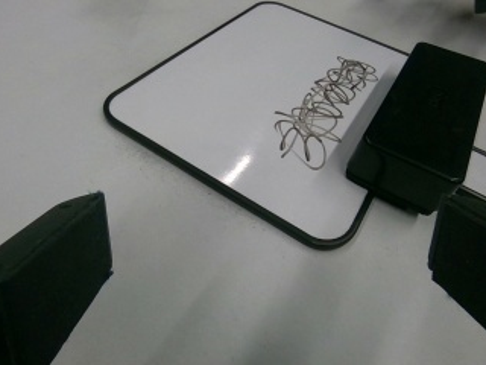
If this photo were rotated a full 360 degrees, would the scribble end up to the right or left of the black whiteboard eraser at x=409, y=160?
Left.
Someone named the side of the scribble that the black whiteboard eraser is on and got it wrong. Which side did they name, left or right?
Left.
